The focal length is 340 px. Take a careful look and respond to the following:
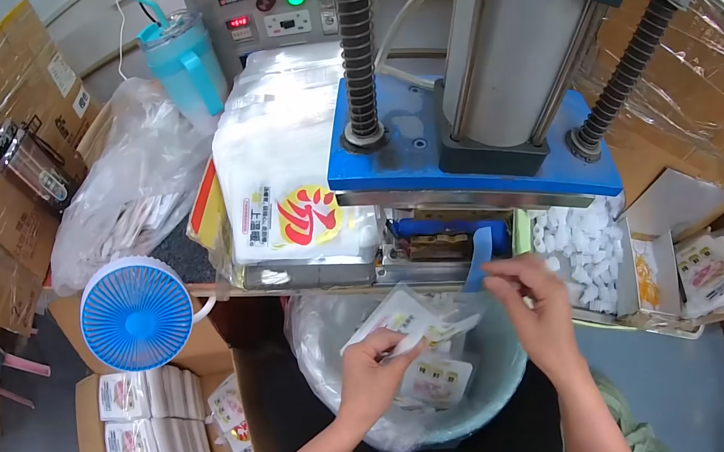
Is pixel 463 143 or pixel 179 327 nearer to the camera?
pixel 463 143

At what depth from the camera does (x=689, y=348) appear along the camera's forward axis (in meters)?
0.961

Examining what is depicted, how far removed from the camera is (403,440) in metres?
0.421

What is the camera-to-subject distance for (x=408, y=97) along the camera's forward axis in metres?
0.274

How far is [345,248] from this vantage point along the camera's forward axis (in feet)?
1.434

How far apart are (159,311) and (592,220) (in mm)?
604

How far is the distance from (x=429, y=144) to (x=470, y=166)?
0.037 m

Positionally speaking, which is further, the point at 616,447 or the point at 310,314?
the point at 310,314

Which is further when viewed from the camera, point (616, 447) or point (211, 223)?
point (211, 223)

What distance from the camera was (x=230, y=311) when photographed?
76.6 centimetres

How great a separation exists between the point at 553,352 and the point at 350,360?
204 millimetres

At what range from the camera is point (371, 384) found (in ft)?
1.040

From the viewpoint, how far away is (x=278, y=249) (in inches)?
17.27

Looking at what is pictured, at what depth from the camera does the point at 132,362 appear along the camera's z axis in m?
0.361

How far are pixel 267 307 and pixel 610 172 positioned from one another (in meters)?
0.738

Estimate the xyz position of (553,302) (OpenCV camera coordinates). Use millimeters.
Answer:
(175, 67, 272)

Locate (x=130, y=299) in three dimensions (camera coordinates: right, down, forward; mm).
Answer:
(-299, 81, 355)

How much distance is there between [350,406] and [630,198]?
0.444 metres

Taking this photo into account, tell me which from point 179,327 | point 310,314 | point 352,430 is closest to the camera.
point 352,430

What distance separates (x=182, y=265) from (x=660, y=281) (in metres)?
0.766

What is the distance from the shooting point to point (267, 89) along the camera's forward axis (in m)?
0.475

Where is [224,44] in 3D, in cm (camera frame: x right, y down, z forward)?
(-24.5, -32.3, 50.4)

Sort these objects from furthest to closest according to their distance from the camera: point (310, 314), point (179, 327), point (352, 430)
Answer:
point (310, 314) → point (179, 327) → point (352, 430)
